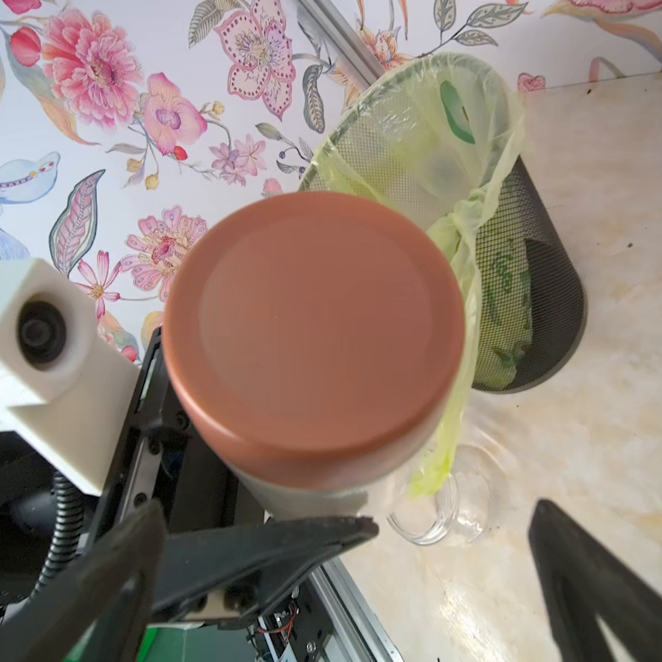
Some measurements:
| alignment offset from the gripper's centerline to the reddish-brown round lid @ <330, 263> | 0.005 m to the left, then 0.055 m up |
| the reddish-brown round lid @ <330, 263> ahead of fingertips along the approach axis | 0.033 m |
